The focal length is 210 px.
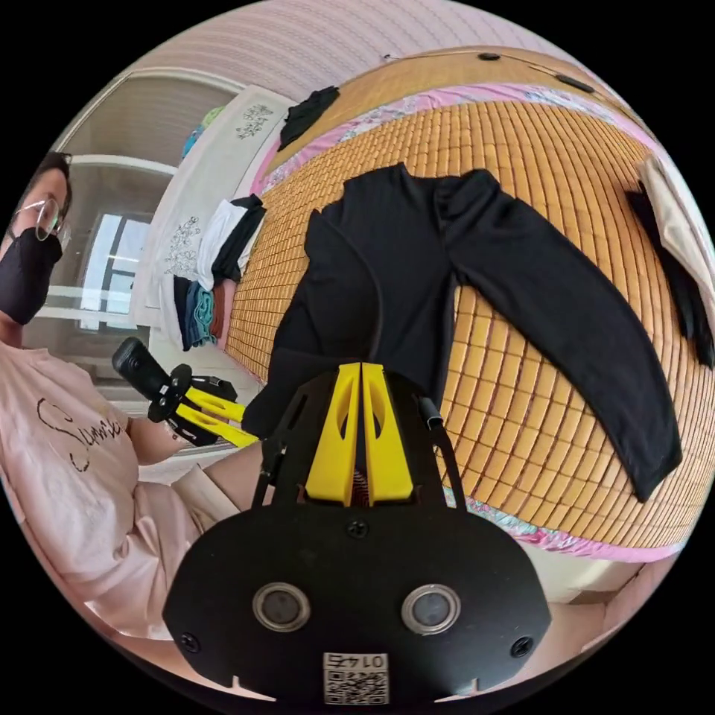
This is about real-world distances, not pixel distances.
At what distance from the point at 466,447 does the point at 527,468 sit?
8.4 cm

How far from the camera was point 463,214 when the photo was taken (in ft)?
0.738

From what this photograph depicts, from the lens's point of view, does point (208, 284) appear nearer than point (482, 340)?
No

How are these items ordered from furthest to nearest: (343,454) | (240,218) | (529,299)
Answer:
(240,218), (529,299), (343,454)

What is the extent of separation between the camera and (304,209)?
48.0cm

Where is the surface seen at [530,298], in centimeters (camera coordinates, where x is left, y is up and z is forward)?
(-19.4, 7.6, 18.2)

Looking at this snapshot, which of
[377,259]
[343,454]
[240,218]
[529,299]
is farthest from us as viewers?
[240,218]

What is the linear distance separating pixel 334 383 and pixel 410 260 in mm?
260

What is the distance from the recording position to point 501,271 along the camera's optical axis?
20.2 cm

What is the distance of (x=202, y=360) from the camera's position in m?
1.137

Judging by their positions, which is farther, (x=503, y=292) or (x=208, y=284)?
(x=208, y=284)

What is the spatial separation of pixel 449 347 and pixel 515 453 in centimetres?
15.4

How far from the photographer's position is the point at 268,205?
67.0 centimetres

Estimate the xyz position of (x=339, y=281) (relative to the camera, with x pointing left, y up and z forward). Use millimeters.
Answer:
(36, 153, 366)

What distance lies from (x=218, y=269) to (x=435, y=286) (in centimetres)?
72.6

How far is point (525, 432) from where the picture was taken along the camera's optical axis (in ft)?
0.619

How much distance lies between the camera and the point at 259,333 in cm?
56.8

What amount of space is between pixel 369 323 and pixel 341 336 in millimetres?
60

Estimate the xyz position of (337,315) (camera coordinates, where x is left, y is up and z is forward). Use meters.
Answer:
(0.039, 0.088, 0.363)

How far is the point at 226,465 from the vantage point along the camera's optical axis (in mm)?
320

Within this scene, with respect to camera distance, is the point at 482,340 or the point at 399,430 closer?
the point at 399,430

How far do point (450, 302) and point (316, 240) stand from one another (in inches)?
12.51

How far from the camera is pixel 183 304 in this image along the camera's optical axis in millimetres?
625
